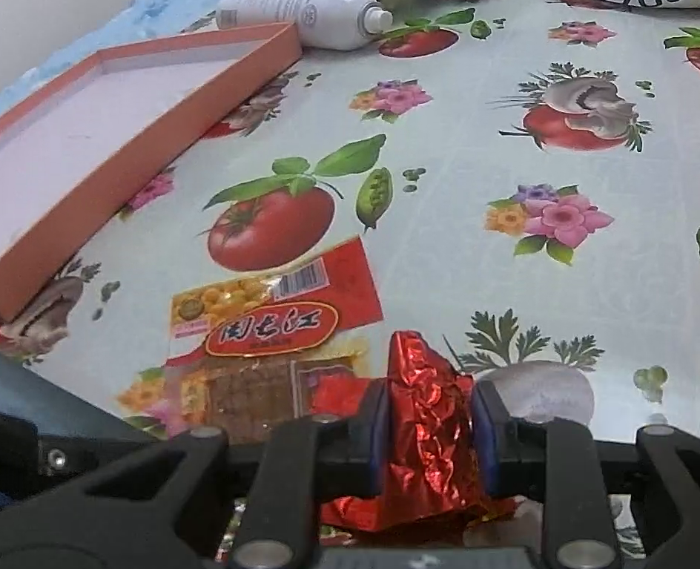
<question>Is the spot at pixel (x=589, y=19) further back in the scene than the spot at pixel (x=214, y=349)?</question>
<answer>yes</answer>
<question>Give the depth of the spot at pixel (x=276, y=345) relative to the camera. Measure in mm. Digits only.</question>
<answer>224</answer>
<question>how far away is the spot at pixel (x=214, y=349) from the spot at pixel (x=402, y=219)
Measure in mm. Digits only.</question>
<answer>108</answer>
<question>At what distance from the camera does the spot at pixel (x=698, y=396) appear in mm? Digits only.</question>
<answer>158</answer>
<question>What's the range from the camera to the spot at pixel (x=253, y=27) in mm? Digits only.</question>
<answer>483</answer>
